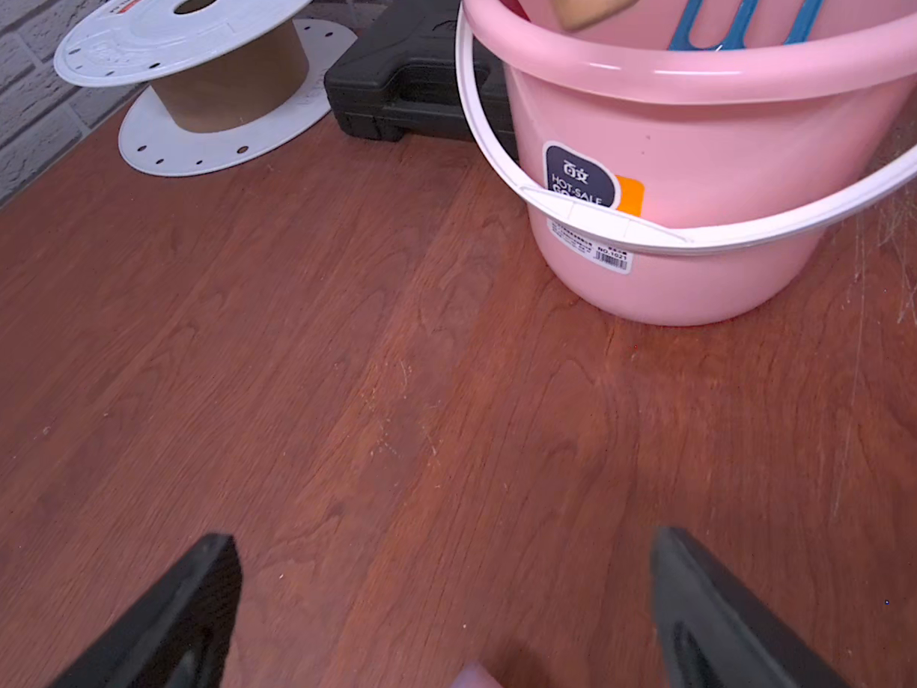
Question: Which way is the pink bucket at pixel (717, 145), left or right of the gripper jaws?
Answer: right

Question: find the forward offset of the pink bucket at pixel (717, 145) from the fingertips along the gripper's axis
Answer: 0.114 m

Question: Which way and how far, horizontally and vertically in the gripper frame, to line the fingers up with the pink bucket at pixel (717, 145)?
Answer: 0.092 m to the right; 0.047 m up

